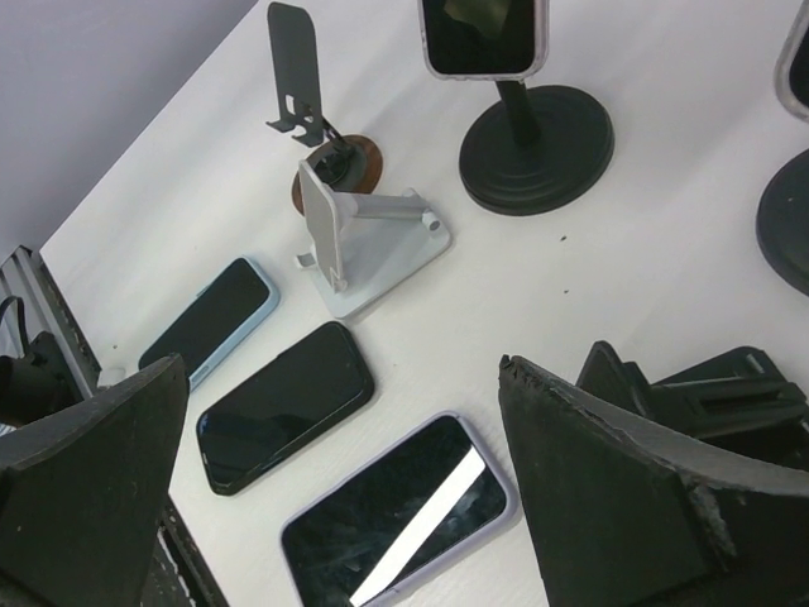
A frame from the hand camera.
Q1. To keep the black stand at pixel x=537, y=146 in view, which half of the photo should you cover, the left or right?
A1. left

Q2. Would tapping the black stand at pixel x=537, y=146 from the right move it closer to the middle of the image?
A2. yes

